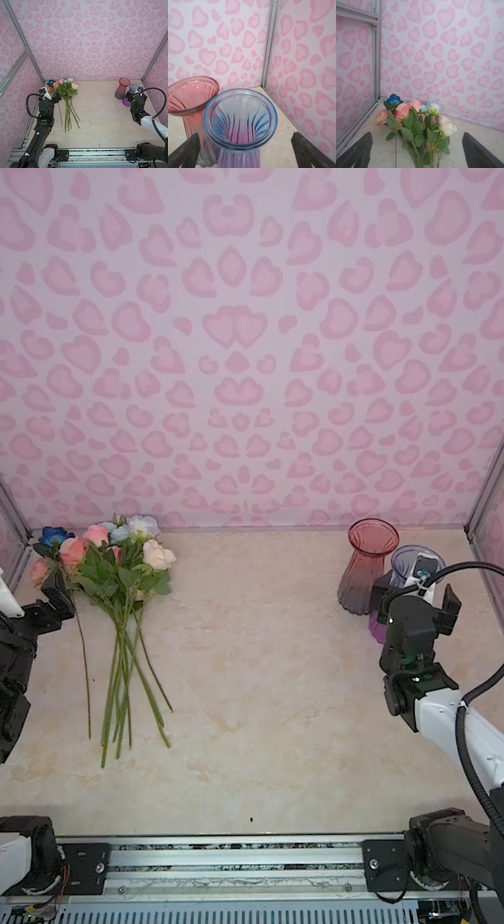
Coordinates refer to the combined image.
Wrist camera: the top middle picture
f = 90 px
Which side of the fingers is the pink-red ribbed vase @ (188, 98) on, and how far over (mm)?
Approximately 122 millimeters left.
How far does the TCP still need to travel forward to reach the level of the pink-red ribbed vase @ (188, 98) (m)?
Roughly 0.107 meters.
